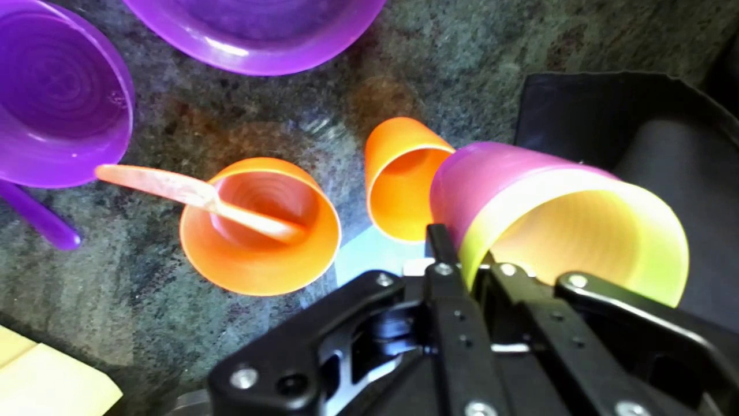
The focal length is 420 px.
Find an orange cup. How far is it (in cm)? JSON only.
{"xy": [396, 175], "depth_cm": 36.3}
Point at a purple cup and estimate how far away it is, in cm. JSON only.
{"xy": [67, 82], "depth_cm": 29.1}
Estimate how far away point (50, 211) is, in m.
0.341
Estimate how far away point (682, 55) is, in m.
0.356
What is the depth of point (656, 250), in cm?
15.4
